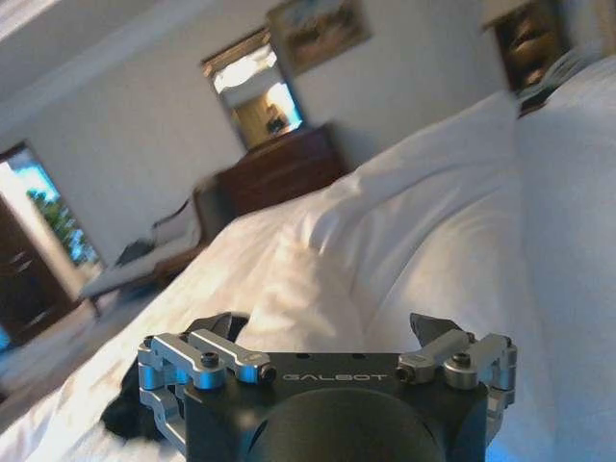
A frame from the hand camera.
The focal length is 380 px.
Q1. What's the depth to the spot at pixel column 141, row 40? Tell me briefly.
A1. Close to 3.62 meters.

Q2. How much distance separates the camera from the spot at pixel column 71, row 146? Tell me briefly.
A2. 4.13 meters.

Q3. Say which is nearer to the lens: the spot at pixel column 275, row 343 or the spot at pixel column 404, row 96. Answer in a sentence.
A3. It looks like the spot at pixel column 275, row 343 is nearer.

